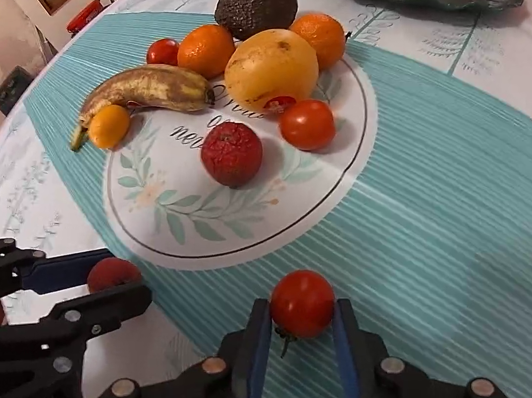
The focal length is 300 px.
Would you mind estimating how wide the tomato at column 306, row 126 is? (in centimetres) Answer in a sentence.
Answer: My estimate is 2.9 cm.
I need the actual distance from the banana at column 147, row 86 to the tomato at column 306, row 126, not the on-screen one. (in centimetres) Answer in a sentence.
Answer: That's roughly 12.9 cm.
